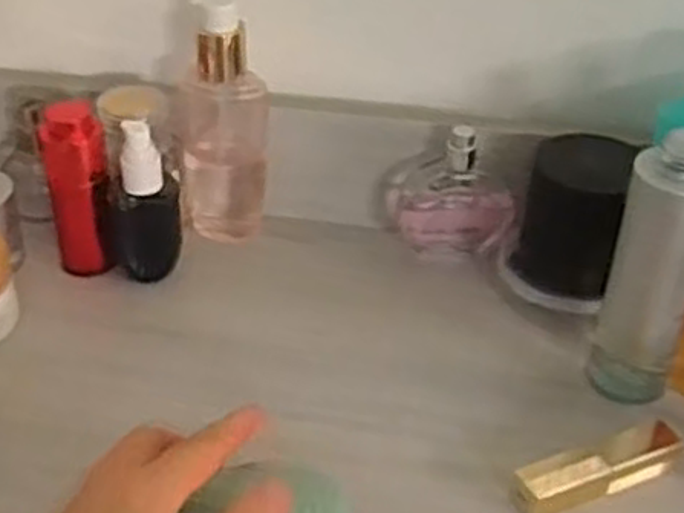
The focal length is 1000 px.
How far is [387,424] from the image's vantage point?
51.7cm

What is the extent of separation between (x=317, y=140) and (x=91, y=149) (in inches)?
6.57

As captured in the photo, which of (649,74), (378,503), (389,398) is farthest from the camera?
(649,74)

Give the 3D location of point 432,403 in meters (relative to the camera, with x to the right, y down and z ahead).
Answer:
(0.047, 0.078, 0.532)

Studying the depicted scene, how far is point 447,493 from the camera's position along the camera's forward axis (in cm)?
48.0

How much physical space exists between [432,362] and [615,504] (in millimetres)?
125

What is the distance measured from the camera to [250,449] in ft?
1.53

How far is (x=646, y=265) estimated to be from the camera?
49.4 cm

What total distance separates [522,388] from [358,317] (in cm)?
10.1

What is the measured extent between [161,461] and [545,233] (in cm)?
28.0

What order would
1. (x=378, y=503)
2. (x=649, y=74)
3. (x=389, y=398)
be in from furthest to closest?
(x=649, y=74) > (x=389, y=398) > (x=378, y=503)

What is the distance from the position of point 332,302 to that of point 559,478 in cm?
17.8

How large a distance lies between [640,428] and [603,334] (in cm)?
5.0

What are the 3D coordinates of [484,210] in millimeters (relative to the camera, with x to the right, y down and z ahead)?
(88, -29, 622)

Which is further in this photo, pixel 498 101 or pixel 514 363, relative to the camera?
pixel 498 101

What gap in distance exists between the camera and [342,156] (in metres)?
0.67

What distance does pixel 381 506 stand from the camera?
471 mm

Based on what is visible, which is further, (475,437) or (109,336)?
(109,336)

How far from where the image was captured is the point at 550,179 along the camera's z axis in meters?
0.56

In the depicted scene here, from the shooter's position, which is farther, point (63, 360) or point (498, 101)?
point (498, 101)

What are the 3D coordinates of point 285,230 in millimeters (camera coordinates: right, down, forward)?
(-37, -17, 642)

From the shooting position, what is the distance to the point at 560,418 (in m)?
0.52

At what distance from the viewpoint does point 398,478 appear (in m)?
0.49
